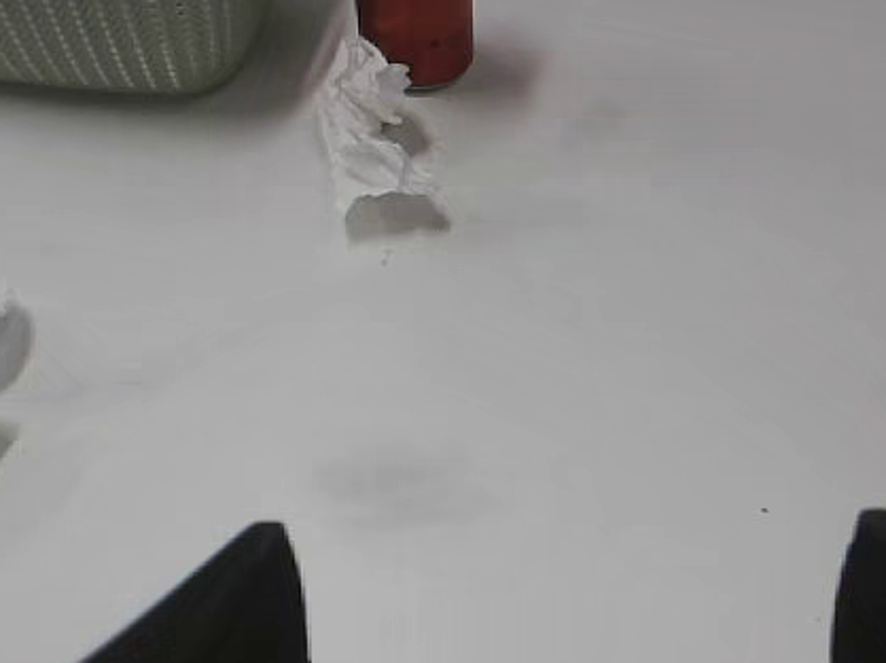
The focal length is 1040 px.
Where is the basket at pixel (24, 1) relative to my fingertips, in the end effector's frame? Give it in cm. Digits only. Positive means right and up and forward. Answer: (-21.9, 3.9, 36.2)
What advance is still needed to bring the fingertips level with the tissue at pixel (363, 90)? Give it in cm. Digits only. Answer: 37.9
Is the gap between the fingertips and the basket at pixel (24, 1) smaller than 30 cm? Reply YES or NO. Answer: NO
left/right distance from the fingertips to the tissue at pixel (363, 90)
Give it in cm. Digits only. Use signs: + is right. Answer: -8.8
